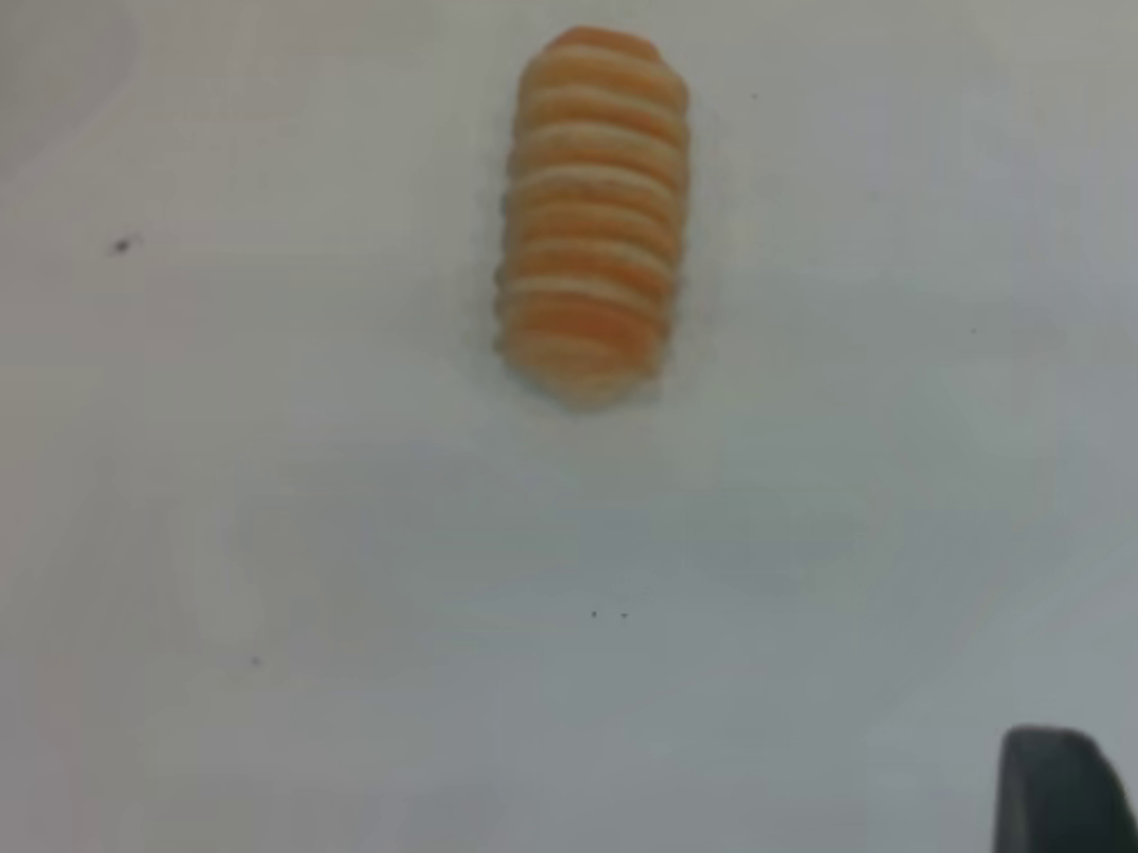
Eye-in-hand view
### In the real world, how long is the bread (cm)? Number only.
14.4

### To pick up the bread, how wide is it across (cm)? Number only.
6.3

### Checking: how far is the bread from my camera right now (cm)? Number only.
46.6

